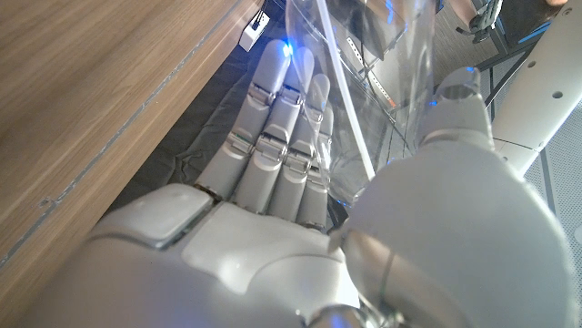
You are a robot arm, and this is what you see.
The camera is separated from the point at 81,103 by 0.231 meters.
The distance from the camera to the point at 182,80 is 0.479 meters.
The point at 62,13 has a depth from the camera of 0.158 meters.
The camera's distance to the point at 280,80 comes out to 0.109 meters.
